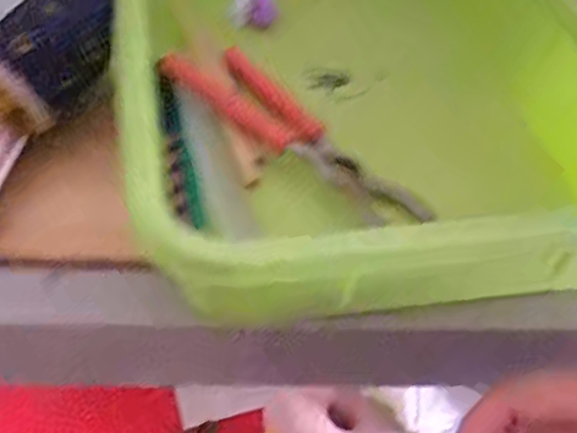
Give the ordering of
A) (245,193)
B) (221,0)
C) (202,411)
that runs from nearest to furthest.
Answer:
1. (245,193)
2. (221,0)
3. (202,411)

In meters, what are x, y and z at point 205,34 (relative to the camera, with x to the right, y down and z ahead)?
(-0.050, -0.111, 0.416)

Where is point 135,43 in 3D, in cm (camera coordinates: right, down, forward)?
(-7.6, -8.5, 33.6)

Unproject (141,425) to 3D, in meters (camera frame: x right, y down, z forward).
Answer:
(-0.236, 0.333, 1.088)

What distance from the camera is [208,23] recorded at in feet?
1.398

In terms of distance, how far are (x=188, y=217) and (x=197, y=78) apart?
88 mm

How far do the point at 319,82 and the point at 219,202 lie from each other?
0.394 feet

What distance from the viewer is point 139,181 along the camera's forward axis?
0.853 ft

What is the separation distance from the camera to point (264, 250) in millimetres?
244

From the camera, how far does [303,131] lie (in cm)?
36.6

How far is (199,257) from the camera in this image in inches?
9.49

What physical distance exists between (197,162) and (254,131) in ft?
0.122

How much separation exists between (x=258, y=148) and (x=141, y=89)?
7.0 centimetres

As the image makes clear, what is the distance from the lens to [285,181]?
0.347m

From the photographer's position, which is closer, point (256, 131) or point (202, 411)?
point (256, 131)

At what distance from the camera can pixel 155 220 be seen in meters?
0.249

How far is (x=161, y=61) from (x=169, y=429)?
2.741 ft

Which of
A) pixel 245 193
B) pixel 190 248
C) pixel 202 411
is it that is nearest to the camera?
pixel 190 248

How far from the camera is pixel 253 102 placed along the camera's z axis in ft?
1.242

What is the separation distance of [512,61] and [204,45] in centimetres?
18.2

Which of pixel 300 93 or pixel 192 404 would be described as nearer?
pixel 300 93

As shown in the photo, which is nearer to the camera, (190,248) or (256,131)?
(190,248)

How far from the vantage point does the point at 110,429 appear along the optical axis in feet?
3.552
